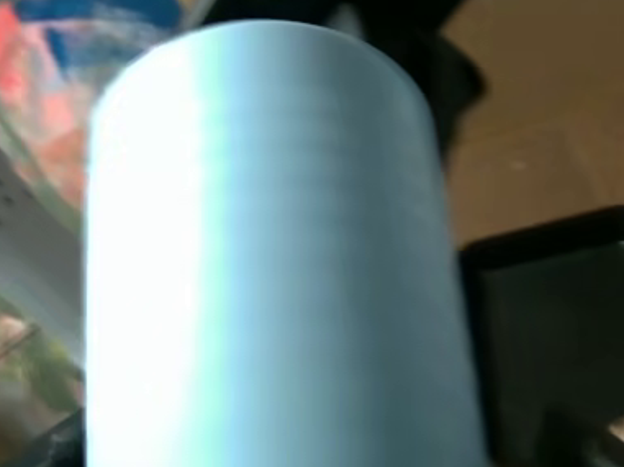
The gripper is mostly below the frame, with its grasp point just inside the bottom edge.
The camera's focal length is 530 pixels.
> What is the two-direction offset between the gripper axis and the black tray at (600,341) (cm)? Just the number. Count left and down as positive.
(-23.1, 18.8)
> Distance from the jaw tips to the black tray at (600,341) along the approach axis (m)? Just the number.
0.316
